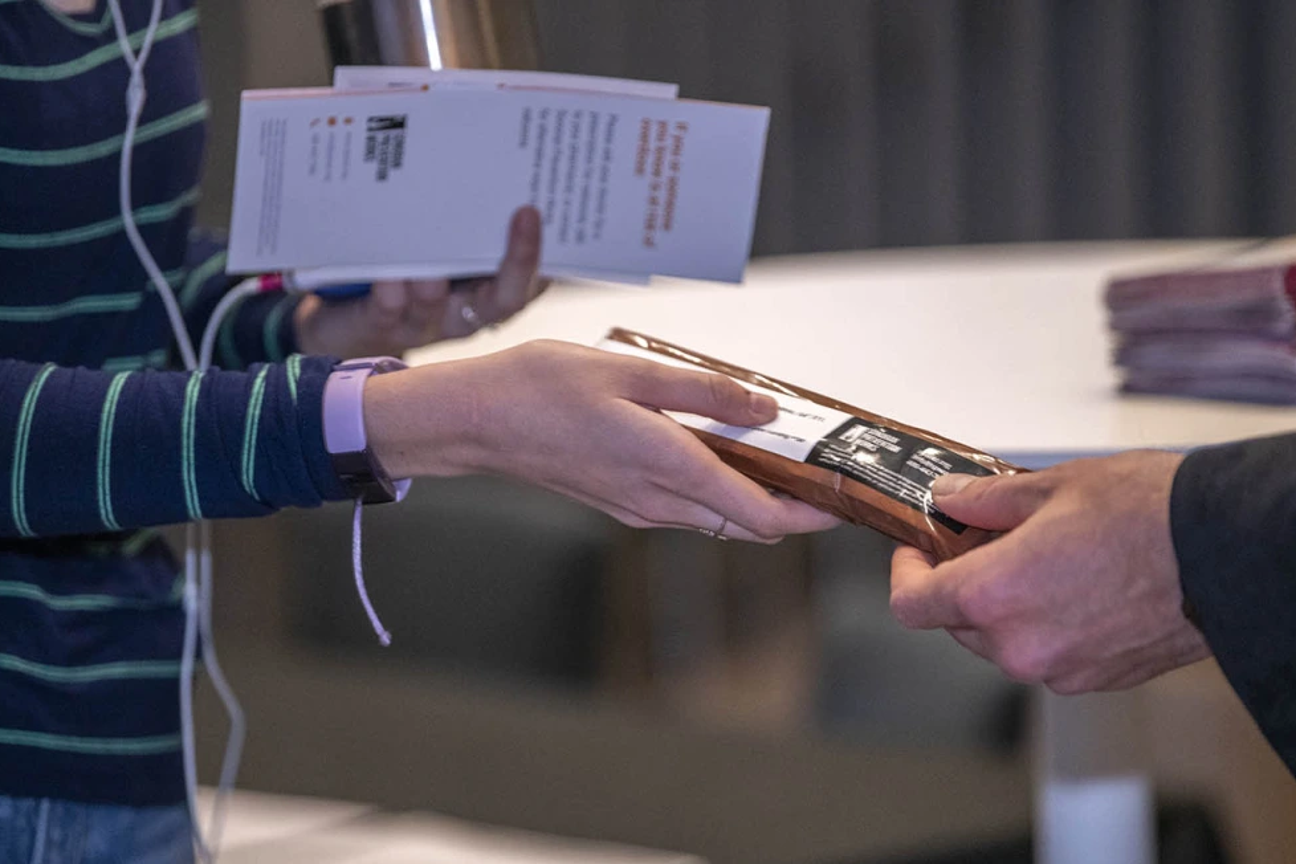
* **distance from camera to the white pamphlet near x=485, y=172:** 0.936 meters
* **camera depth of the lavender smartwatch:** 0.814 meters
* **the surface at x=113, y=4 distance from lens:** 0.908 meters
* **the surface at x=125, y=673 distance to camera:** 0.924 meters
